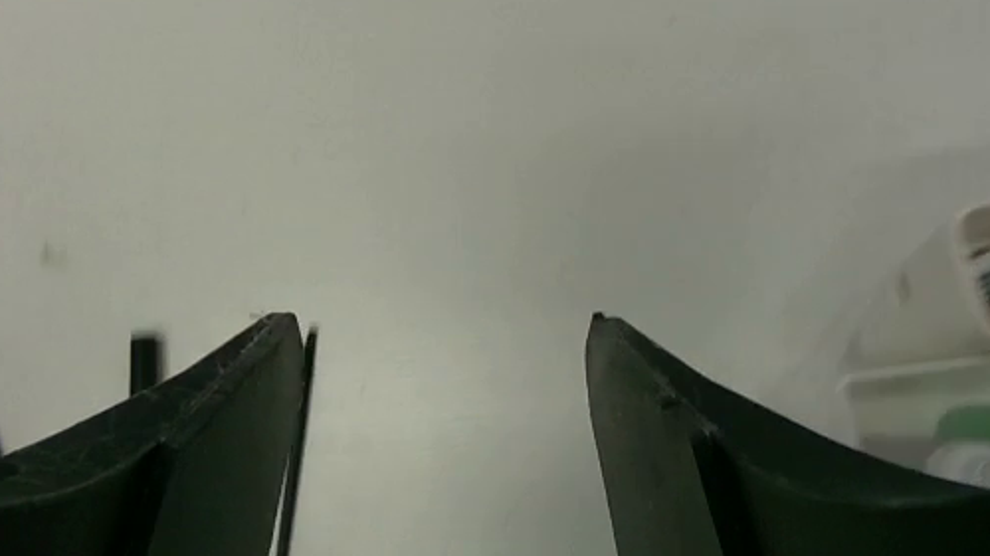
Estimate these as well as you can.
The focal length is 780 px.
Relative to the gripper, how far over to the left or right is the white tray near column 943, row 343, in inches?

right 6.6 in

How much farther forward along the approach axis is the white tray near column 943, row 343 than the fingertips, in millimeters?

57 mm

